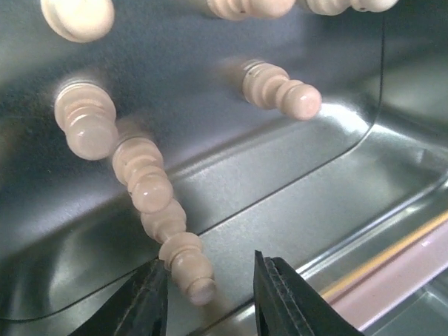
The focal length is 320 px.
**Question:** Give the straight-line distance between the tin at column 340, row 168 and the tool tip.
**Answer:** approx 8.4 centimeters

